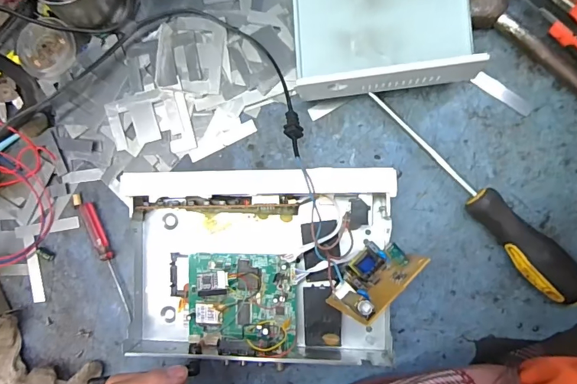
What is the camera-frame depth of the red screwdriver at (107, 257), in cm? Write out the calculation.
Edge pixels: (75, 194), (132, 317)
True size parallel to the image plane ~ 12.8 cm
Size in the image = sqrt((132 - 75)**2 + (317 - 194)**2) = 136 px
Focal length ~ 420 px
Distance from the camera = focal length * true size / size in the image = 420 * 12.8 / 136 = 39.5 cm
